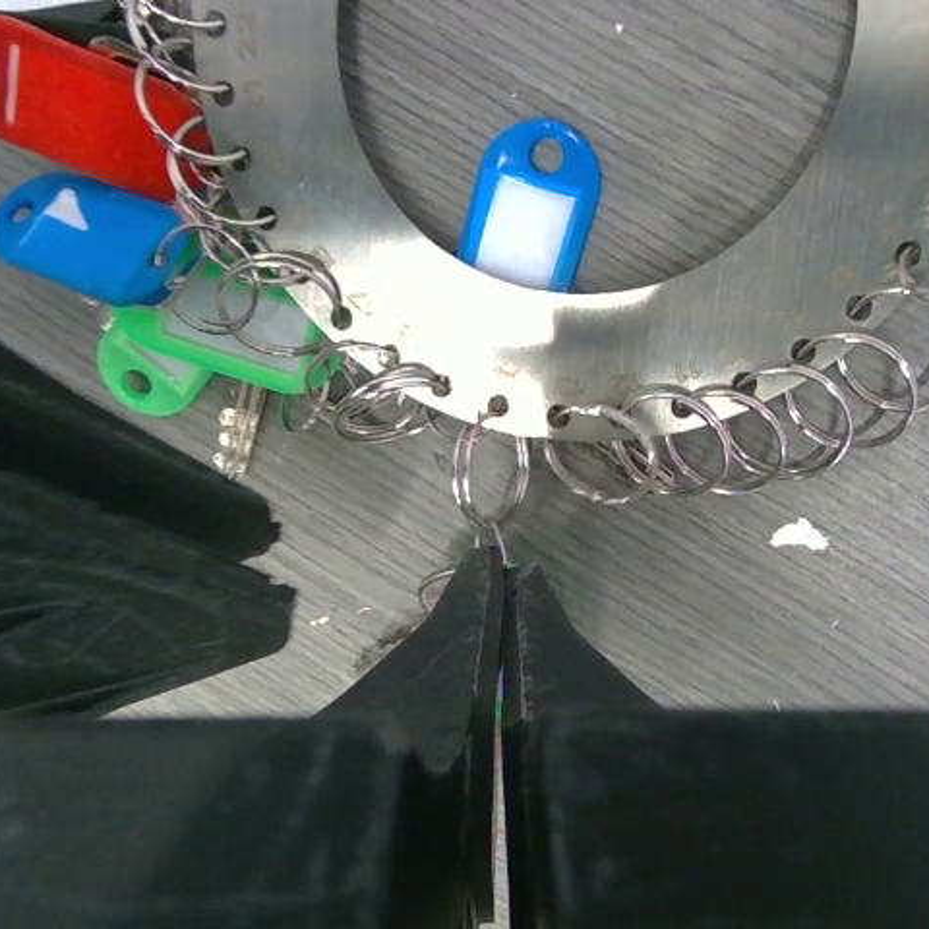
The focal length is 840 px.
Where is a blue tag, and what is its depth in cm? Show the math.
Position in the image: (76, 231)
Opposite edges: (72, 288), (109, 187)
Size in pixels = √((109 − 72)² + (288 − 187)²) = 108 px
Physical size ≈ 2.1 cm
Depth = focal length × physical size ÷ size in pixels = 840 × 2.1 ÷ 108 = 16.3 cm
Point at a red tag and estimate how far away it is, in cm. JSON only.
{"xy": [37, 88], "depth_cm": 15.1}
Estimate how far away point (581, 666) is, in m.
0.093
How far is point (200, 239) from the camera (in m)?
0.155
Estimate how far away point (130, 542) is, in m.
0.113
